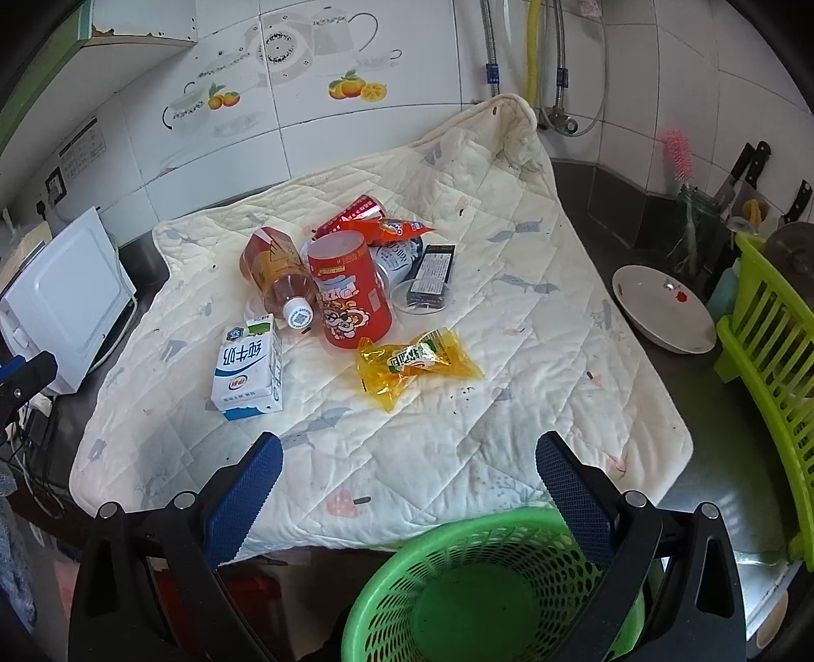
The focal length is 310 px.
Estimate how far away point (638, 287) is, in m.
0.367
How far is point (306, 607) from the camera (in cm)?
68.8
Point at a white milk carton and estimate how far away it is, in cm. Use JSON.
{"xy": [250, 369], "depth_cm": 27.1}
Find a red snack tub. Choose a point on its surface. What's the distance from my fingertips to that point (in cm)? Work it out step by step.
Where the fingertips would meet: pixel (408, 432), depth: about 12.9 cm
Red snack tub: pixel (350, 287), depth: about 27.8 cm
Ahead = object depth - fingertip depth = 27.8 - 12.9 = 14.9 cm
Right of the fingertips: about -5.1 cm
Down from the fingertips: about -8.9 cm
Total distance = sqrt(ahead^2 + right^2 + down^2) = sqrt(14.9^2 + (-5.1)^2 + (-8.9)^2) = 18.1 cm
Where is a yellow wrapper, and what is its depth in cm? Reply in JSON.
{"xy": [414, 364], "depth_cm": 25.3}
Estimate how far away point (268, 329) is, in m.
0.310
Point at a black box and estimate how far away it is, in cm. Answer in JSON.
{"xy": [432, 270], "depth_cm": 39.4}
